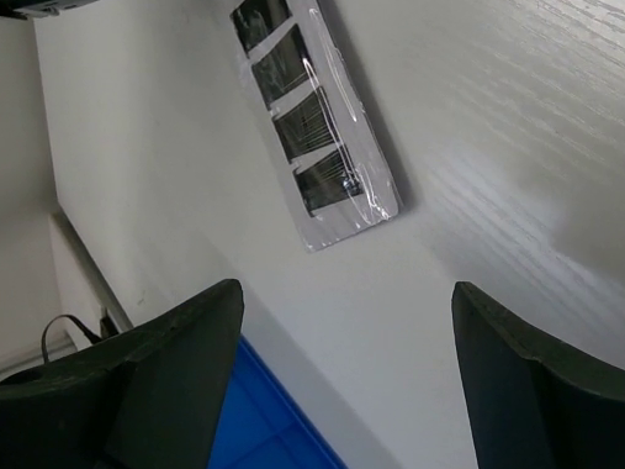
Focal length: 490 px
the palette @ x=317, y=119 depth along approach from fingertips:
9.9 cm
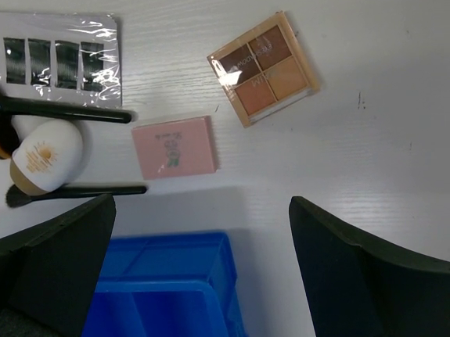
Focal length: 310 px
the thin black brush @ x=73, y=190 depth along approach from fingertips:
10.7 cm
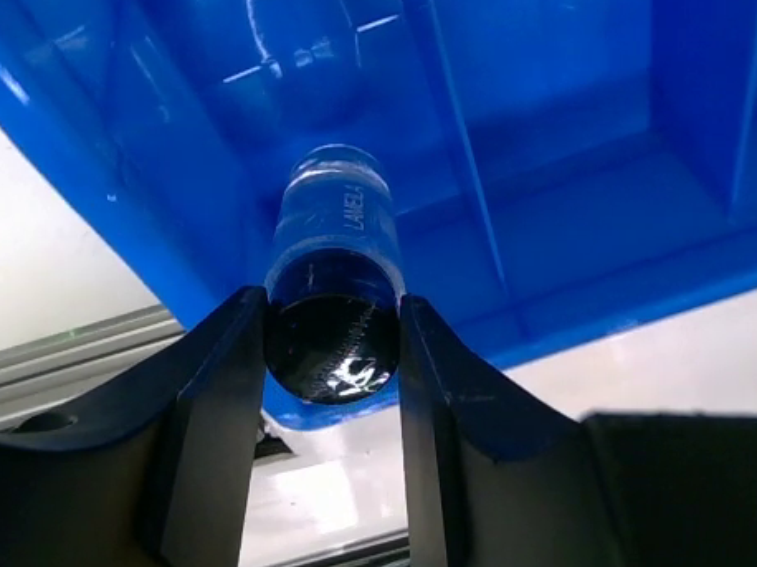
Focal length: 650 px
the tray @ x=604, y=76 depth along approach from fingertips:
11.9 cm
